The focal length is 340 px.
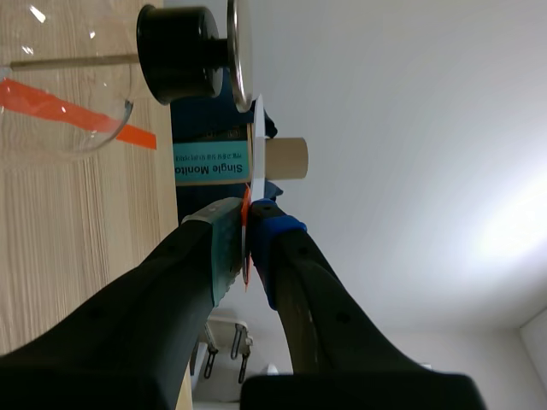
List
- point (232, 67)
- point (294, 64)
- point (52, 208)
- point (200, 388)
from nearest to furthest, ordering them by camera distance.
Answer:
point (232, 67), point (52, 208), point (294, 64), point (200, 388)

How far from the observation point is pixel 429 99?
1.054 m

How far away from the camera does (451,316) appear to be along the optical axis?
2170 millimetres

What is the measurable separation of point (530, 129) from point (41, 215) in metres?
1.377

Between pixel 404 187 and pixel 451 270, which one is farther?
pixel 451 270

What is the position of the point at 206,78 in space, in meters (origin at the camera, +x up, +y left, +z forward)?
(0.050, 0.029, 0.133)

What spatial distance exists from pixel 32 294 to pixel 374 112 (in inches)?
41.56

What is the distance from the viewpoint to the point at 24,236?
8.28 inches

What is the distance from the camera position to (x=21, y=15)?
129mm

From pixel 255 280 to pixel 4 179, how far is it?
1.726 m

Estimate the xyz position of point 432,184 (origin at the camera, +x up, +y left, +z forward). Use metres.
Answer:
(0.075, -0.599, 1.303)

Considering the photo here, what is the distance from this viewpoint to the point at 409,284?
1.870m

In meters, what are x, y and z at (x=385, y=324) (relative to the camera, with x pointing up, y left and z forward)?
(-0.827, -0.731, 2.273)

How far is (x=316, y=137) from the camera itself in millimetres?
1159

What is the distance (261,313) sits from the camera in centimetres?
217.9

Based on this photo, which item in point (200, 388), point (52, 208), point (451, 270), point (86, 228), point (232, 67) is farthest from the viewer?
point (200, 388)

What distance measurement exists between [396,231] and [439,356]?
4.477ft

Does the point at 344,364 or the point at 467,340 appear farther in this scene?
the point at 467,340

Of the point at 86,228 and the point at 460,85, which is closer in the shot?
the point at 86,228

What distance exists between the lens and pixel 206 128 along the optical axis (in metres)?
0.537

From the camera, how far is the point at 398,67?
984mm

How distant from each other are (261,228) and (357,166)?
119.4 centimetres

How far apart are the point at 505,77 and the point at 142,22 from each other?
3.897 feet
